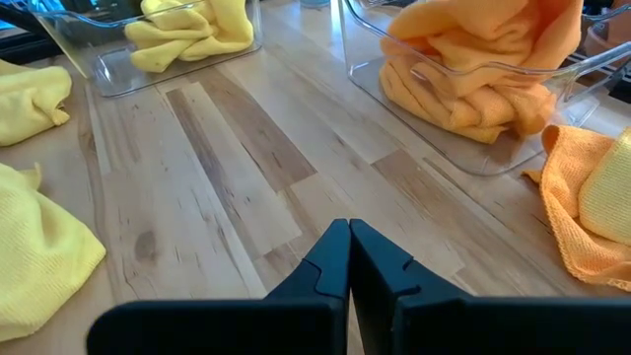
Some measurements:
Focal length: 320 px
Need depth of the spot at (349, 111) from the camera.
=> About 13.9 in.
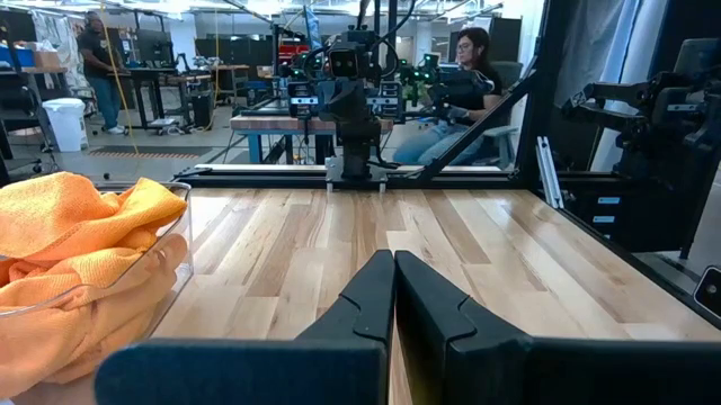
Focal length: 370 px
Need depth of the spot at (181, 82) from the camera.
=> About 178.4 in.
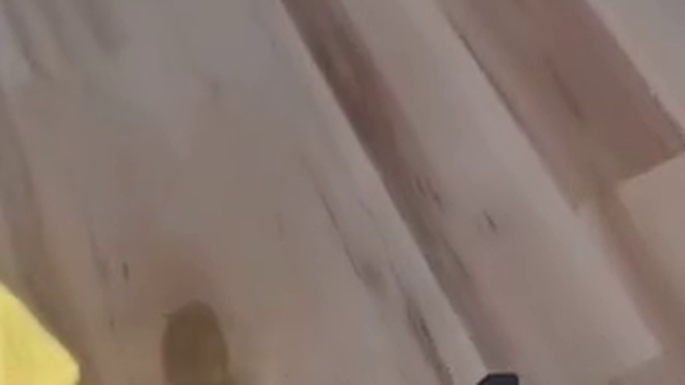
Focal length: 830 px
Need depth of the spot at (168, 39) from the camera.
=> About 11.4 in.
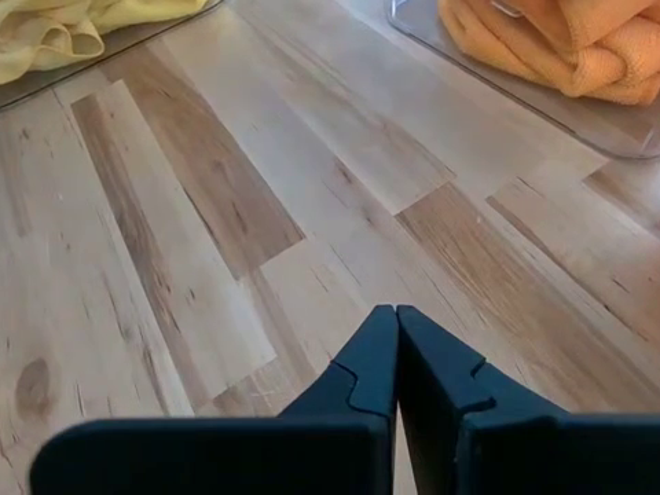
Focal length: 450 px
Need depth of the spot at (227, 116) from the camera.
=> About 12.4 in.
